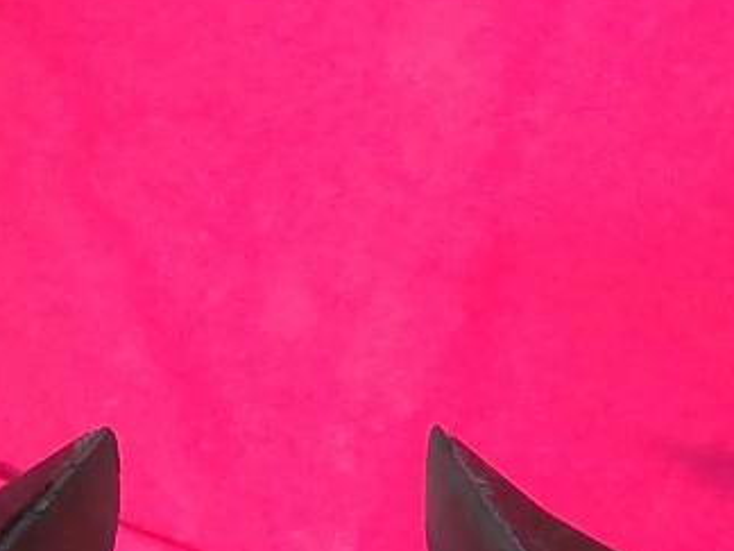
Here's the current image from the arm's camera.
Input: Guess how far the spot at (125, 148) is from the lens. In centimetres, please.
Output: Close to 25.3 cm.
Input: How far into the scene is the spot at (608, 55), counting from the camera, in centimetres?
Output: Depth: 22.0 cm.
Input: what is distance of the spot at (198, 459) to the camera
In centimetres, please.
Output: 25.3 cm from the camera.
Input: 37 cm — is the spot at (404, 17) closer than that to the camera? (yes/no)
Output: yes
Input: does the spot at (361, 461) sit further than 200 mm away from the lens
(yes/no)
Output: yes
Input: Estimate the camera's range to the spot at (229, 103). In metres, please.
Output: 0.244 m, roughly.
